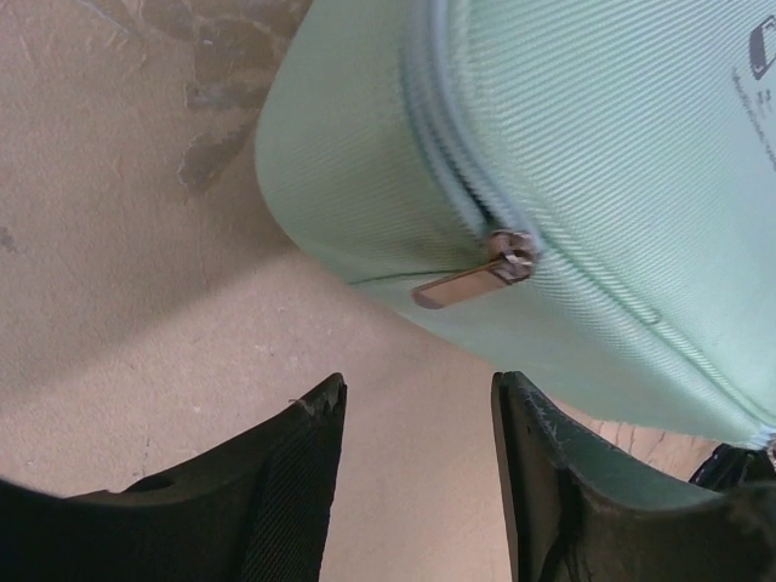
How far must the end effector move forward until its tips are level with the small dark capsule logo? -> About 5.0 inches.
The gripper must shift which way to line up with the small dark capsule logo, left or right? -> Right.
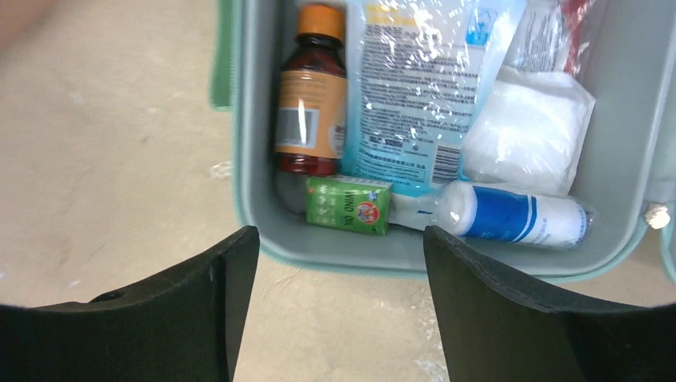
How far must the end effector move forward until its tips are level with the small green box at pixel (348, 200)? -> About 2.2 inches.
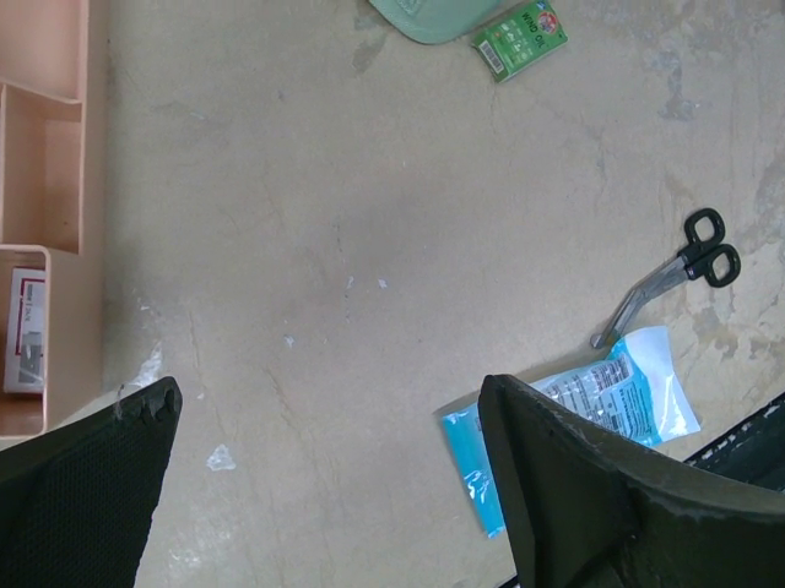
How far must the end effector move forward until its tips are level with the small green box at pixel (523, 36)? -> About 11.2 inches.
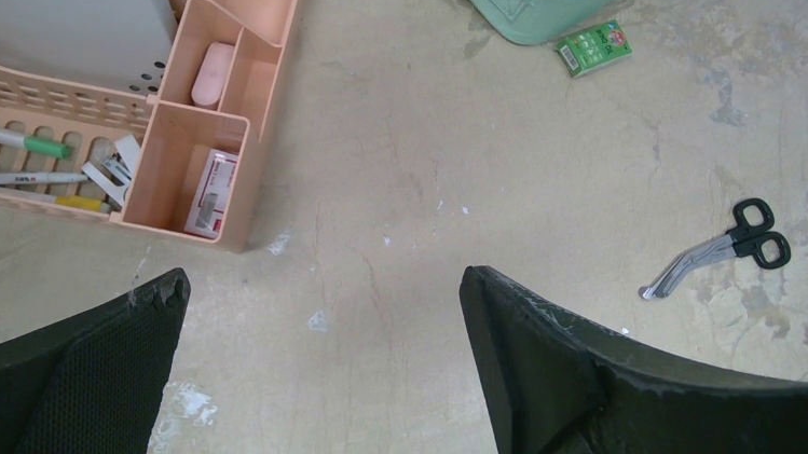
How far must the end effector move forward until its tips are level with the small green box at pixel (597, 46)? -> About 11.6 inches.
